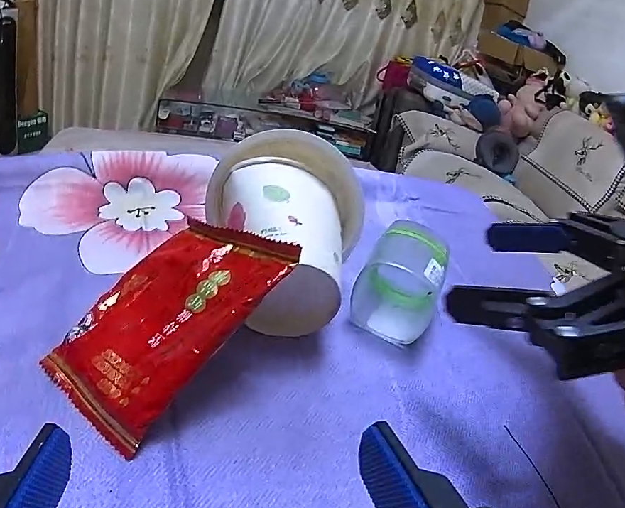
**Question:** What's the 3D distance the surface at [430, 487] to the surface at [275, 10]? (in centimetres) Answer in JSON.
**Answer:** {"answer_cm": 279.8}

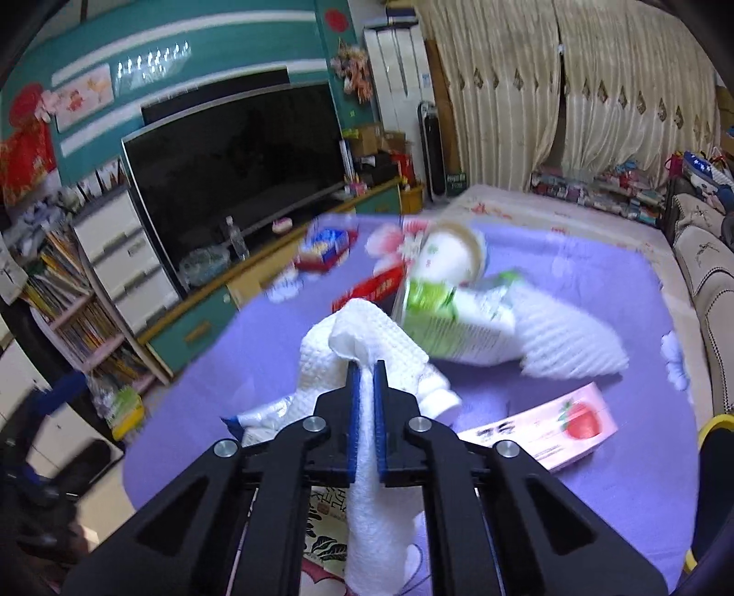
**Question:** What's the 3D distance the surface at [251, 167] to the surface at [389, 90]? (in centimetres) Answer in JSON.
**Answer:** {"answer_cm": 142.6}

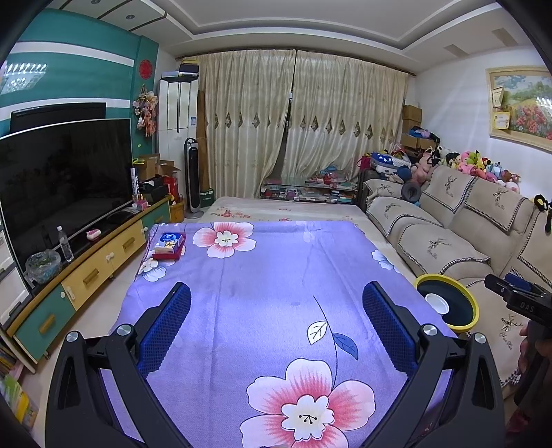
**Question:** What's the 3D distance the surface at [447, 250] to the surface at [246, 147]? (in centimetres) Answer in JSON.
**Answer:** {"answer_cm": 257.5}

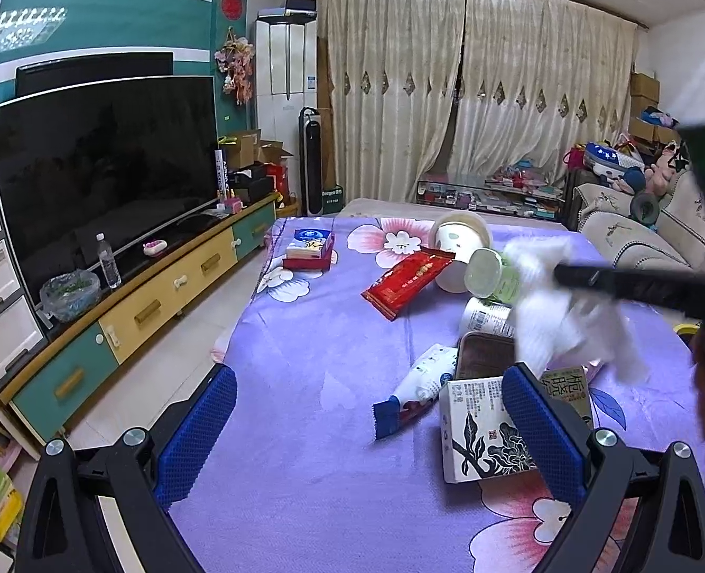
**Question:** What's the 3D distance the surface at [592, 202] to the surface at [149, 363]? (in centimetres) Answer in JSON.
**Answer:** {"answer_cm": 275.4}

